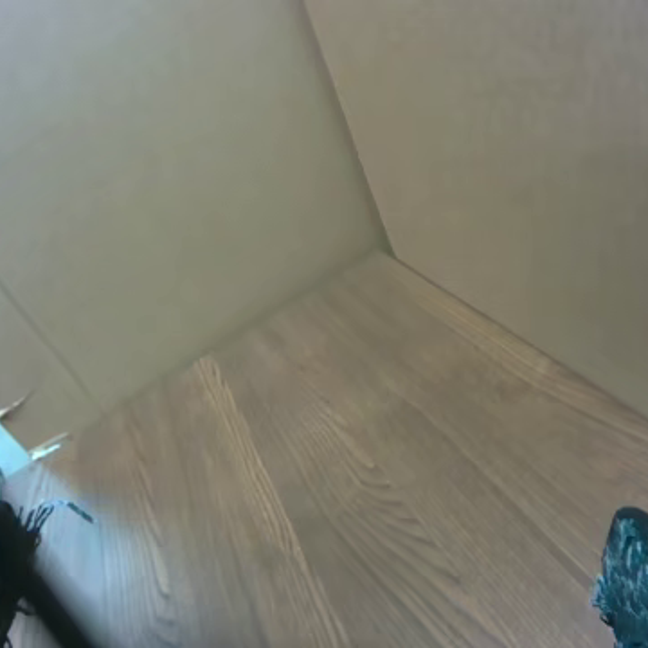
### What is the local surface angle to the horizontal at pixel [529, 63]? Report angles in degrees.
around 89°

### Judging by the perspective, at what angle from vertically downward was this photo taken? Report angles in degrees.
around 59°

